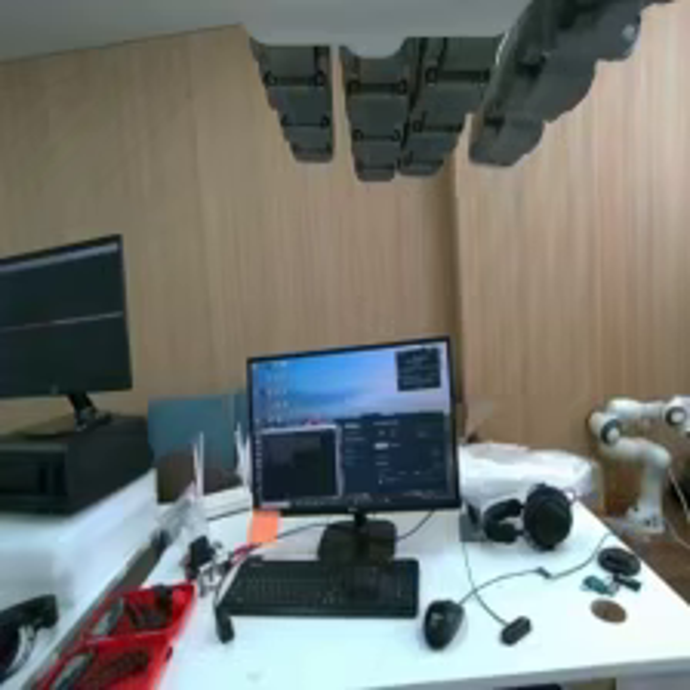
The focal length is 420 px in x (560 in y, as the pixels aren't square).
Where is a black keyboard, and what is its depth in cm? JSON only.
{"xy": [260, 586], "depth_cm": 98.5}
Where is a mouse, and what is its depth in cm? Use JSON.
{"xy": [445, 620], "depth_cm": 78.9}
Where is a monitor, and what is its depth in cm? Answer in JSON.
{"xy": [63, 315], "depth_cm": 121.0}
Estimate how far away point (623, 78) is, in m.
2.474
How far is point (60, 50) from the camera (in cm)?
287.1
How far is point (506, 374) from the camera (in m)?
2.533
